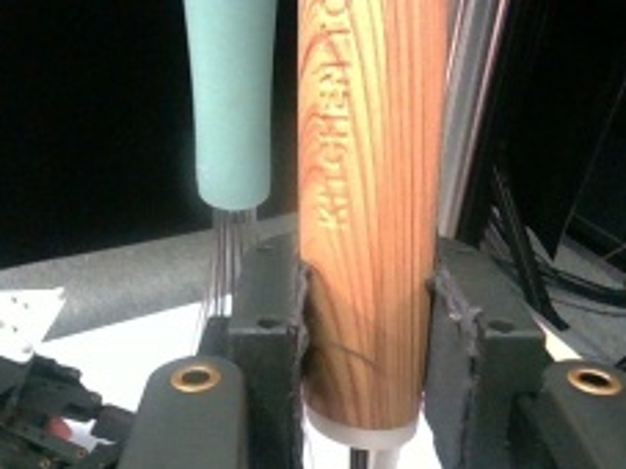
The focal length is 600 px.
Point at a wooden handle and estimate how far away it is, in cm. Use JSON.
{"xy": [376, 1], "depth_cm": 8.4}
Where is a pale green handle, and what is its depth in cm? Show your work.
Location: (224, 155)
Endpoints: (191, 68), (271, 68)
Apparent size = 271 − 191 = 80 px
Actual size ≈ 1.9 cm
Depth = focal length × actual size / apparent size = 600 × 1.9 / 80 = 14.2 cm
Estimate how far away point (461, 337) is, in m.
0.080
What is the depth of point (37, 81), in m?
1.173
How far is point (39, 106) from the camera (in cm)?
120.3
